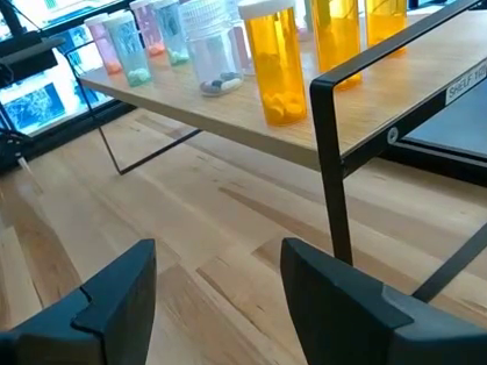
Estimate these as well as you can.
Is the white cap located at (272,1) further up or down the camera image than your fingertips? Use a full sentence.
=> In the camera image, the white cap located at (272,1) appears further up.
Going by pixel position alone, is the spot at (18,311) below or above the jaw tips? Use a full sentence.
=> The spot at (18,311) appears below the jaw tips in the image.
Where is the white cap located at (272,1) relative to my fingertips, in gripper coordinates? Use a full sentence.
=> It's 28 mm to the right, 76 mm up and 98 mm forward in the gripper's frame.
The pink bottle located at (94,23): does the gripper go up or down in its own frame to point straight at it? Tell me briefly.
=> You'd move up.
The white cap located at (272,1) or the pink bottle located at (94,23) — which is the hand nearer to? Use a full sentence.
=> Among the white cap located at (272,1) and the pink bottle located at (94,23), the end effector's fingertips are closer to the white cap.
